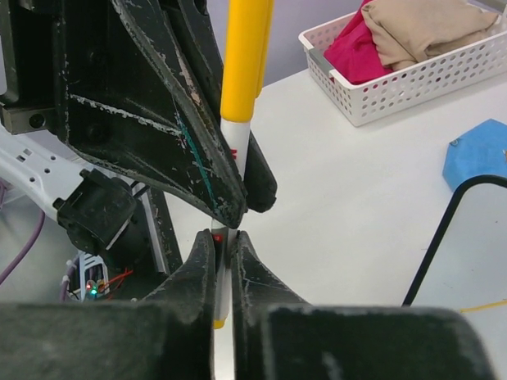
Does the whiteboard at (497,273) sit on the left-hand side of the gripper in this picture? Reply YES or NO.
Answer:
NO
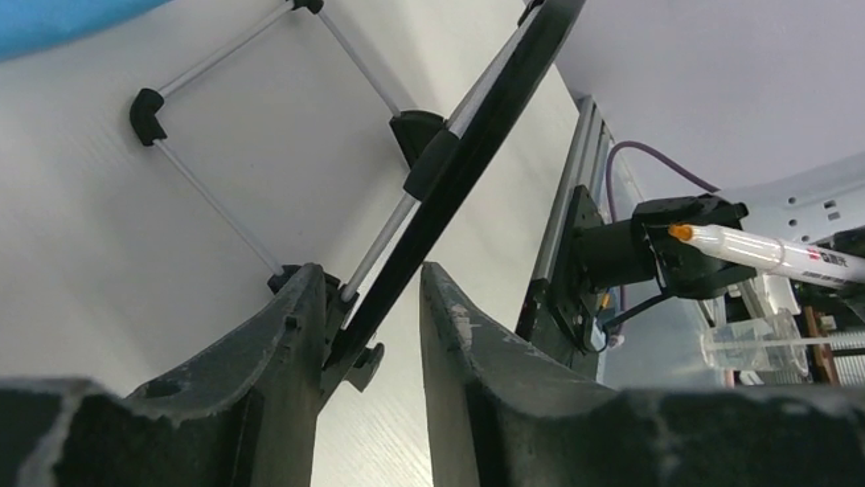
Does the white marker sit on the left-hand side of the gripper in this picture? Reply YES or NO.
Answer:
NO
